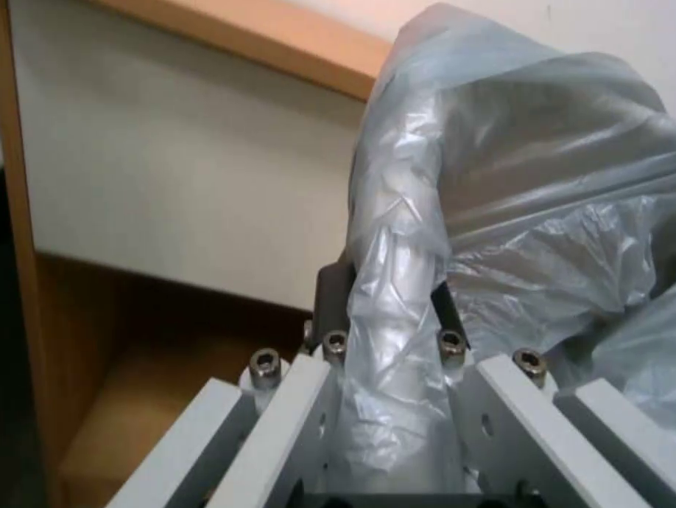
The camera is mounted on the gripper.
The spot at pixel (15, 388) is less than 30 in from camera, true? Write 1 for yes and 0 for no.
1

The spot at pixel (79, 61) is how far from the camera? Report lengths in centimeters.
22.5

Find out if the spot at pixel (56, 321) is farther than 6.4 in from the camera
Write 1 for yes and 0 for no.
1

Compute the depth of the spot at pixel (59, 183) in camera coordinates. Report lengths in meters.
0.255

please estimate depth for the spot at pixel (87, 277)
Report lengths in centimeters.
37.3

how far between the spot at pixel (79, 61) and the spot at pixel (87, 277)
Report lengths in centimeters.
20.9

